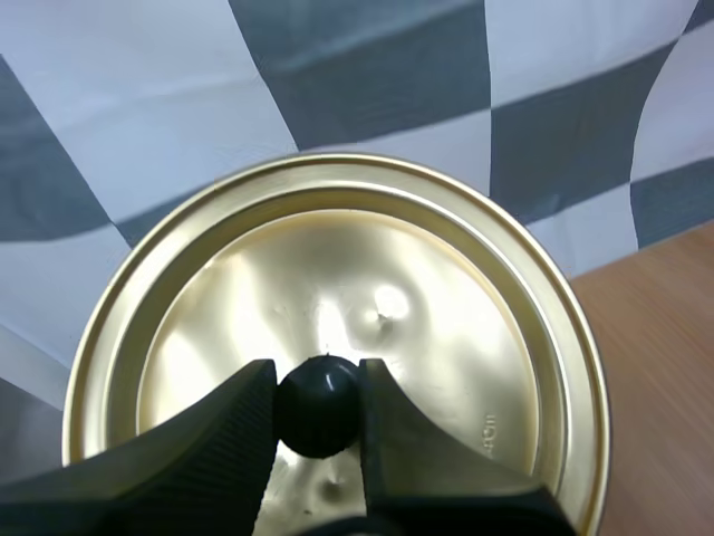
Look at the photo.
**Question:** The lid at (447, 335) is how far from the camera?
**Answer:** 15.1 centimeters

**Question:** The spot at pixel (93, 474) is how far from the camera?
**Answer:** 6.1 centimeters

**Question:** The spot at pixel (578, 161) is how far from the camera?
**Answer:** 41.3 centimeters

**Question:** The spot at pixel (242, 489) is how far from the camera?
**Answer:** 9.6 centimeters

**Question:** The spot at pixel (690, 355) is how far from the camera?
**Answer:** 39.4 centimeters

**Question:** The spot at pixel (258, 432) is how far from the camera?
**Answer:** 10.7 centimeters

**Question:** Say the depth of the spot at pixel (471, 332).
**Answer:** 15.1 centimeters

